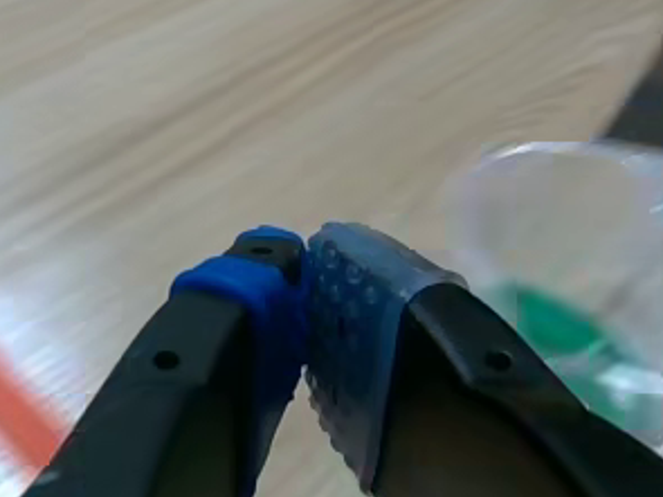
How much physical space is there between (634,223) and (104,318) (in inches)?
7.09

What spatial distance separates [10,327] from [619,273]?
0.679 feet

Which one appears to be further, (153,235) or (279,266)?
(153,235)

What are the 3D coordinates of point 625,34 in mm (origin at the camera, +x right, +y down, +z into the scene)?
(167, -122, 521)

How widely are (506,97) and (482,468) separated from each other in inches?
15.47

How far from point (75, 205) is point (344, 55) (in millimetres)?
173

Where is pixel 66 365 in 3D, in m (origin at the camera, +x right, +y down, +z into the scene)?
(-0.089, 0.039, 0.291)

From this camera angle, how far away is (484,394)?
0.077 m

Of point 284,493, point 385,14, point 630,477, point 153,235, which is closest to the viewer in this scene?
point 630,477

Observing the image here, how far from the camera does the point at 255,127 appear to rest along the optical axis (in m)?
0.396

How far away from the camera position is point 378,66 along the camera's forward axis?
449 millimetres

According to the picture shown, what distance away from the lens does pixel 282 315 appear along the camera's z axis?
4.10 inches

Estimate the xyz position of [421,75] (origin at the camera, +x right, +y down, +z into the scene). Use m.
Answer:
(0.044, -0.087, 0.452)

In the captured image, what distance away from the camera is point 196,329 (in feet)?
0.284

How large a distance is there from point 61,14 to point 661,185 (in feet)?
0.954

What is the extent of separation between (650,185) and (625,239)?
21 millimetres

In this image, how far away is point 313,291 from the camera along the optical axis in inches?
4.36

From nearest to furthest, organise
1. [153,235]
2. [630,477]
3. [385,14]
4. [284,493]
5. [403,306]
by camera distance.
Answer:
[630,477]
[403,306]
[284,493]
[153,235]
[385,14]

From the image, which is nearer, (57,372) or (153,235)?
(57,372)

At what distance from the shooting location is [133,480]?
0.064 m

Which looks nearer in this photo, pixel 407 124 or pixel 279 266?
pixel 279 266

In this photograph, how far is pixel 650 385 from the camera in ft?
0.761

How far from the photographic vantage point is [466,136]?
0.425 metres
